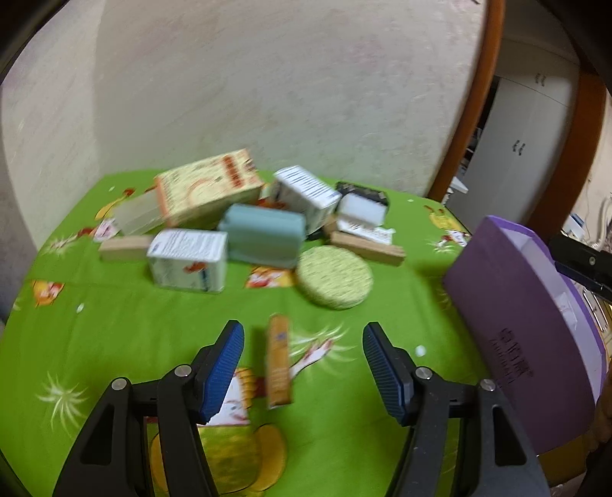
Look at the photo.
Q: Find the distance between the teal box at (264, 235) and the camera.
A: 0.209 m
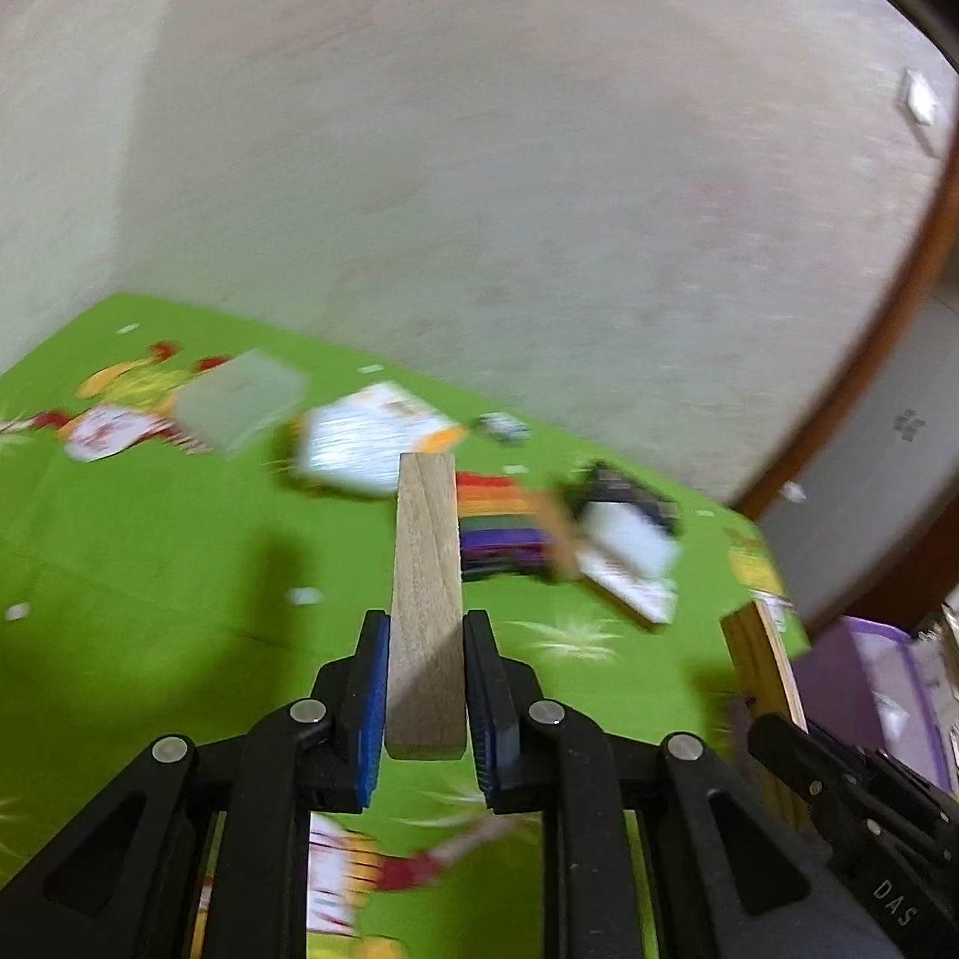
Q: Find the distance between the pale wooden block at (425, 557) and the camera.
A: 0.128 m
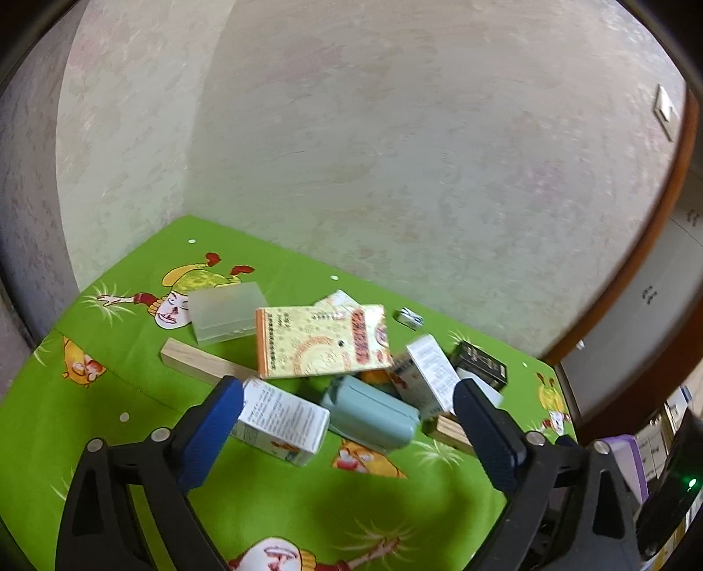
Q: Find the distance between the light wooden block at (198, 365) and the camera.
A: 0.196 m
